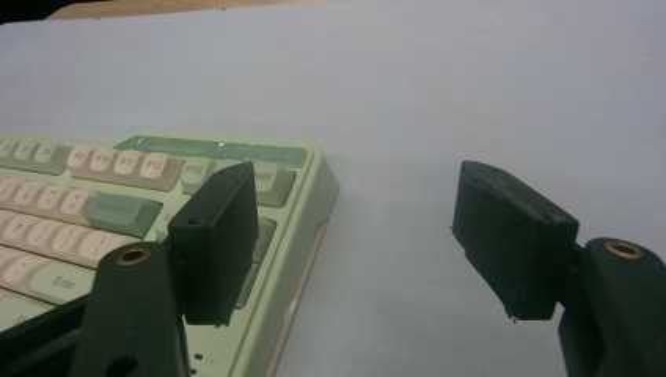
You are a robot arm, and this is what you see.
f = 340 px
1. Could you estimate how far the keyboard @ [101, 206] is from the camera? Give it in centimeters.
17.0cm.
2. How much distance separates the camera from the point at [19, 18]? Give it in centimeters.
56.8cm.
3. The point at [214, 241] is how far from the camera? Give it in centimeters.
7.2cm.
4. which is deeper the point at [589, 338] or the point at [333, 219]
The point at [333, 219].
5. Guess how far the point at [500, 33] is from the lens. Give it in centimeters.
24.9cm.
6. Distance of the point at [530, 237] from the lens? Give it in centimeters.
7.2cm.
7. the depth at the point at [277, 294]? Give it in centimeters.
13.8cm.
